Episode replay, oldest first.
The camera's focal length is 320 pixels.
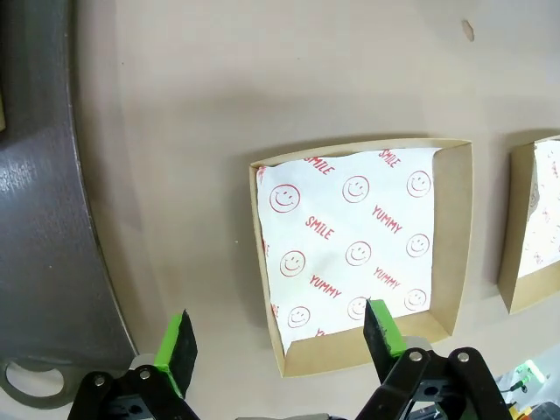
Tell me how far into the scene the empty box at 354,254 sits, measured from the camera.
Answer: 20.5 cm
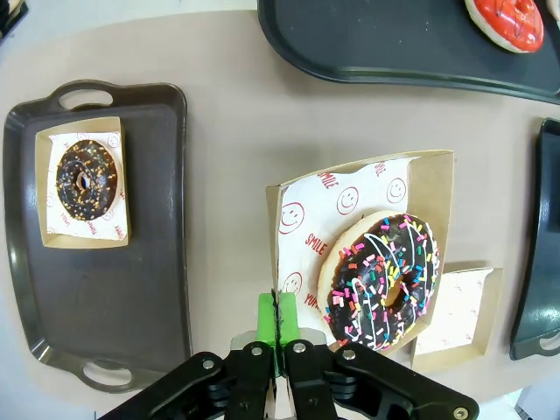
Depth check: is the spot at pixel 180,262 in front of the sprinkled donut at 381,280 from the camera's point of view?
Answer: no
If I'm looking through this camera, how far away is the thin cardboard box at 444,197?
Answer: 18.4 cm
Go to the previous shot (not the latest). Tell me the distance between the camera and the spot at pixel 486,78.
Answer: 17.9 cm
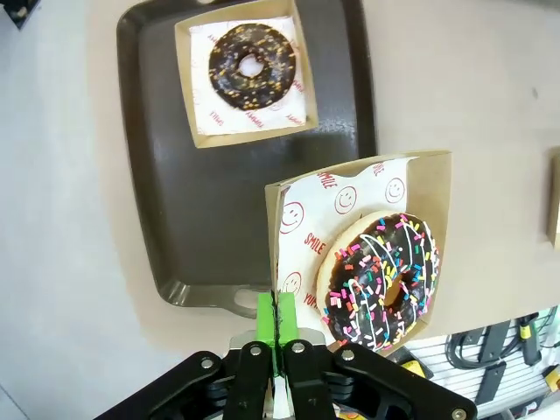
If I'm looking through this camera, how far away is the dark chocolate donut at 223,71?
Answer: 29.8 cm
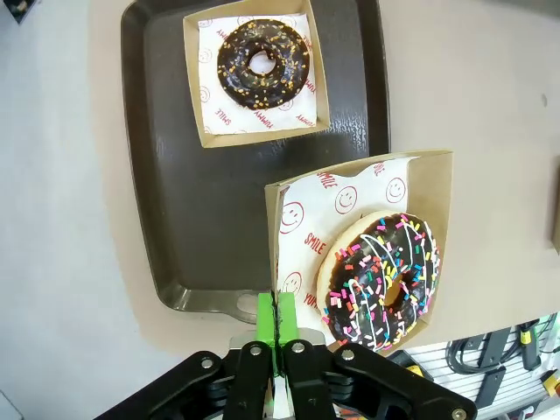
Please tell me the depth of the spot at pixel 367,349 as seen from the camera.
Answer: 9.8 cm
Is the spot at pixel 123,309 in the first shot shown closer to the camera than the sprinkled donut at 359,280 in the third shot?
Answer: no
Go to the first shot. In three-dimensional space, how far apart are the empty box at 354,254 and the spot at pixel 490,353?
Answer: 21.8 cm
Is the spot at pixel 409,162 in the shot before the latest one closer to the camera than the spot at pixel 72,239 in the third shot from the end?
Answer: yes
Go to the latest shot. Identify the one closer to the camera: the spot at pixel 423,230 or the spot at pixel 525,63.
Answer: the spot at pixel 423,230
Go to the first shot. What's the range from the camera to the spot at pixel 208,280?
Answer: 20.0 cm
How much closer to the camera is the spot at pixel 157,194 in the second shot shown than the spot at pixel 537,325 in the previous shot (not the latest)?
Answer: 19.4 cm
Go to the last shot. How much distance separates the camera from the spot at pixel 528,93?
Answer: 30.0 cm
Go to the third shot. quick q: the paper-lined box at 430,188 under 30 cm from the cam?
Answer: yes
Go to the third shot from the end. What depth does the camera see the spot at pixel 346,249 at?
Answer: 15.8 cm
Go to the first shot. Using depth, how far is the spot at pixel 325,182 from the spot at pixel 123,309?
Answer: 16.5 cm
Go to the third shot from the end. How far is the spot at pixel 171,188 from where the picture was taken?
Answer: 35.2 cm
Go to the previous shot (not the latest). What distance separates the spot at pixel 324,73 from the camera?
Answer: 32.7 cm
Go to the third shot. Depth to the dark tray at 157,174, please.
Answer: 37.4 cm
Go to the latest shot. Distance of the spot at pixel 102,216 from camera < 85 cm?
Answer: yes
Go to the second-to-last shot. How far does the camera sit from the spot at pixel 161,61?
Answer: 33.3 cm
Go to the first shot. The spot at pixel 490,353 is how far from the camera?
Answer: 25.8 cm
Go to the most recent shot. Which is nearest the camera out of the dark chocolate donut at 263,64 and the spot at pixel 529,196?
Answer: the dark chocolate donut at 263,64
